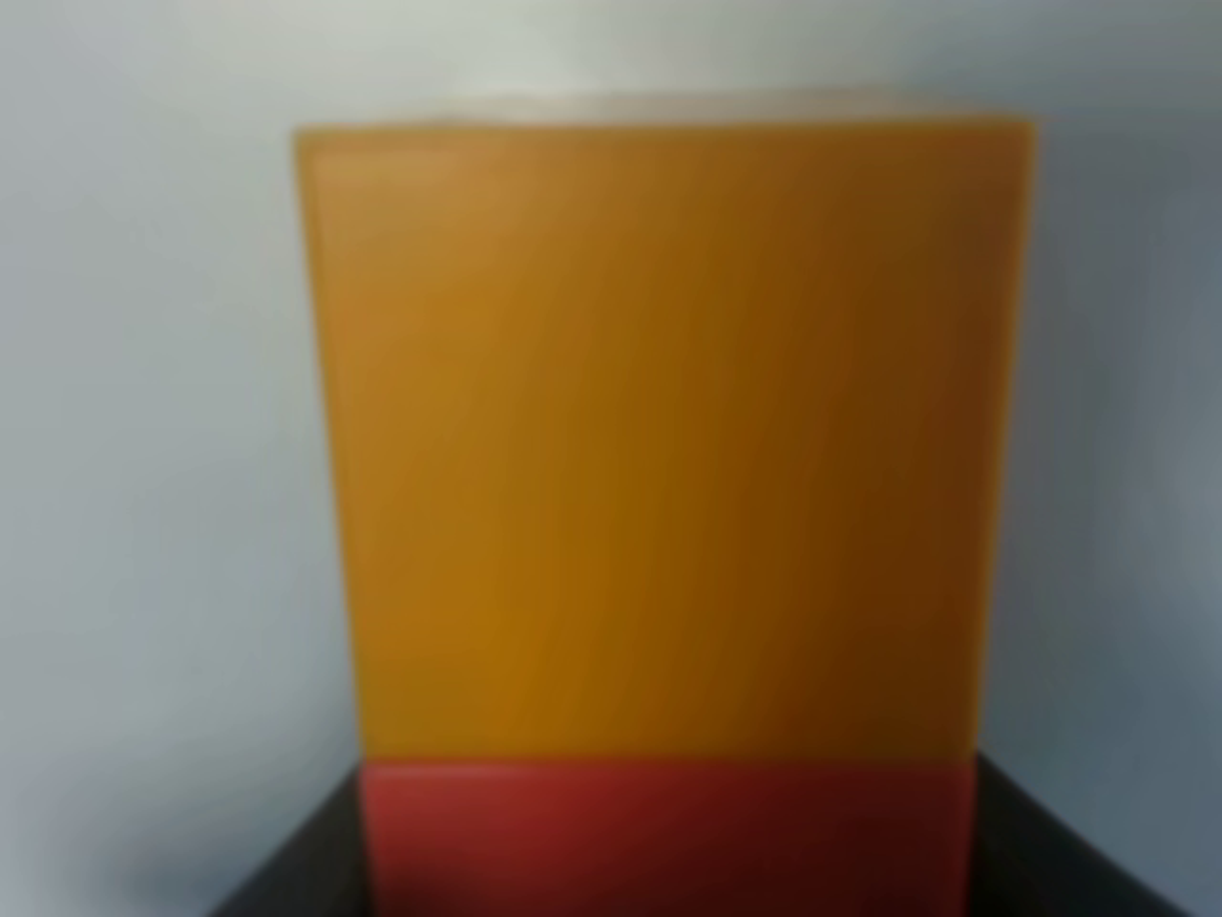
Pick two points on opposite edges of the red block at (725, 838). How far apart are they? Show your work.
True size ≈ 5.4 cm
Edge pixels: (369, 838), (969, 838)
Size in the image = 969 - 369 = 600 px
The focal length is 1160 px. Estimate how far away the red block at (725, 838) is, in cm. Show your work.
Depth = focal length · true size / size in the image = 1160 · 5.4 / 600 = 10.4 cm
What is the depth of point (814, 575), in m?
0.097
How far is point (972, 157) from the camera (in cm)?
8.6
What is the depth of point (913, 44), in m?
0.122
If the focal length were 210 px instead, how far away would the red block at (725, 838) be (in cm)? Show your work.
Depth = focal length · true size / size in the image = 210 · 5.4 / 600 = 1.9 cm
